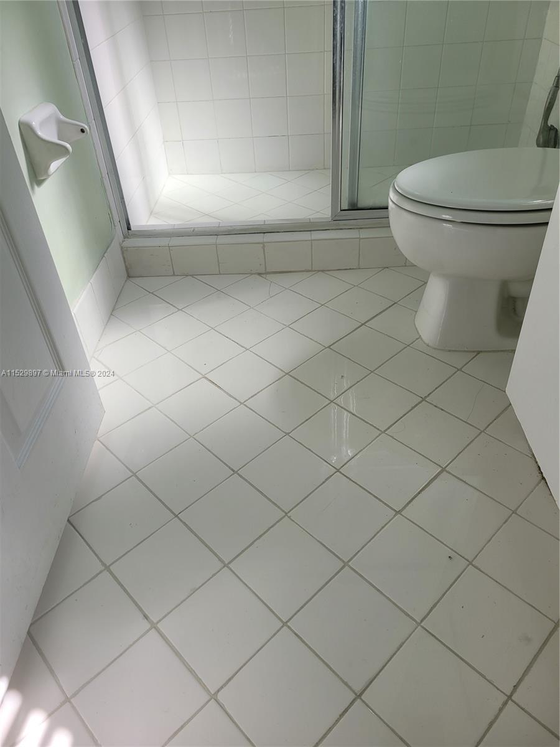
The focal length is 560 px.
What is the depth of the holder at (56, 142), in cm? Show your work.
Endpoints: (86, 125), (36, 181)
True size ≈ 17.0 cm
Size in the image = √((86 − 36)² + (181 − 125)²) = 75 px
Depth = focal length × true size / size in the image = 560 × 17.0 / 75 = 126.9 cm
